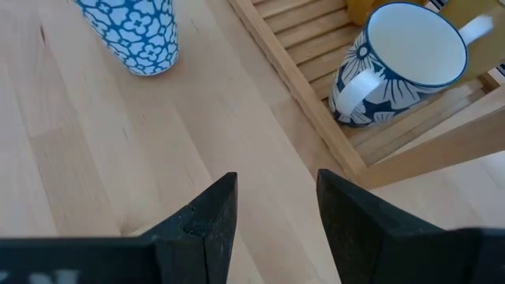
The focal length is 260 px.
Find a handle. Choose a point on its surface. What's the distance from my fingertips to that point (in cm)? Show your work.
Where the fingertips would meet: at (278, 186), depth ≈ 10.9 cm
Handle: at (367, 81), depth ≈ 19.8 cm
Ahead = object depth − fingertip depth = 19.8 − 10.9 = 8.9 cm
Right of the fingertips ≈ 7.8 cm
Down from the fingertips ≈ -6.6 cm
Straight-line distance = √(ahead² + right² + down²) = √(8.9² + 7.8² + (-6.6)²) = 13.6 cm
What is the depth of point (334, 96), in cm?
27.7
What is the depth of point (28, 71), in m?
0.28
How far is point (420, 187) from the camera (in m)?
0.28
